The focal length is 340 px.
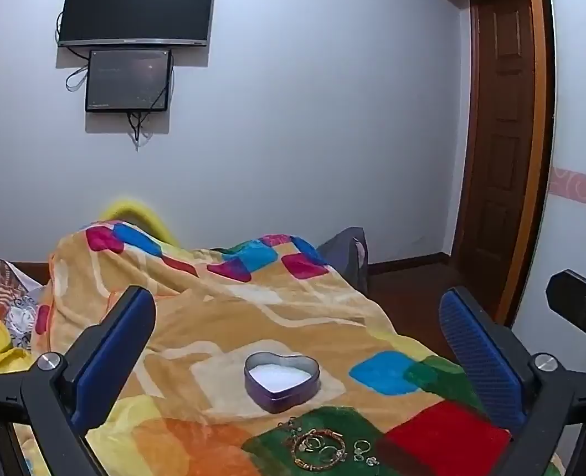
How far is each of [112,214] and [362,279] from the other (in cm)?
128.4

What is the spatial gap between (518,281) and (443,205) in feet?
3.970

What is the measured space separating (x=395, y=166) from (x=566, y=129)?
116.2cm

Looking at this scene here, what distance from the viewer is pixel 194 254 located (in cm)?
102.3

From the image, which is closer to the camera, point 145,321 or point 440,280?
point 145,321

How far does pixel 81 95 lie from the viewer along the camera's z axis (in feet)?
4.109

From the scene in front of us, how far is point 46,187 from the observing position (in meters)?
1.323

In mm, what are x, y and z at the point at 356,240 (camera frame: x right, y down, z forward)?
(329, 14, 1744)

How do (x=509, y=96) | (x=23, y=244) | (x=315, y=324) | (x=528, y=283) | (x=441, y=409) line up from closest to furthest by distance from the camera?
(x=441, y=409) < (x=315, y=324) < (x=528, y=283) < (x=23, y=244) < (x=509, y=96)

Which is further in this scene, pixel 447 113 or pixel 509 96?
pixel 447 113

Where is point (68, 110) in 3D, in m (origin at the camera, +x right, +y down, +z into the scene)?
(-1.052, -0.553, 1.254)

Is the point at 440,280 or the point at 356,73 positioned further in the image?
the point at 440,280

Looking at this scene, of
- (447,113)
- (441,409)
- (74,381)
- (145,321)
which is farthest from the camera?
(447,113)

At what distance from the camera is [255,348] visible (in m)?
0.515

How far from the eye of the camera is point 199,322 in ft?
1.764

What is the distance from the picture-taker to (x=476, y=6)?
1.676m

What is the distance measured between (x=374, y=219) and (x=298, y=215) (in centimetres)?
51.0

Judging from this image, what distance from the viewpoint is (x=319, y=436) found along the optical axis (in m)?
0.344

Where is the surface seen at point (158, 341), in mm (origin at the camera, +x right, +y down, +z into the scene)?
(-213, 169, 498)

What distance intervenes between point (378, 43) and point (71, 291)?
1.898m

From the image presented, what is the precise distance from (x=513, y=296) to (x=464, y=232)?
1095 millimetres

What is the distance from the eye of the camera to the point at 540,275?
1.063 m

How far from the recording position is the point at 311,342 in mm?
545
